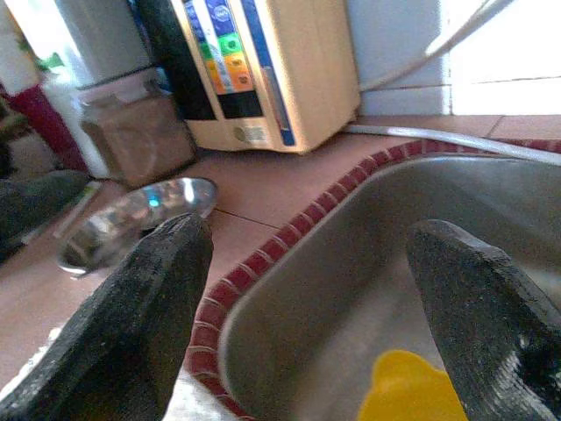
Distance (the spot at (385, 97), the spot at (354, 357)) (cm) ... 32.7
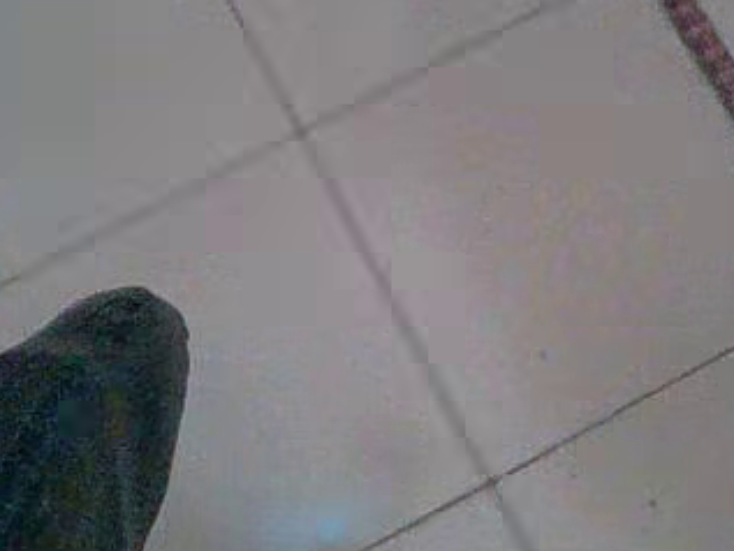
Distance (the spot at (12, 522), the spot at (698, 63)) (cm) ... 71.8
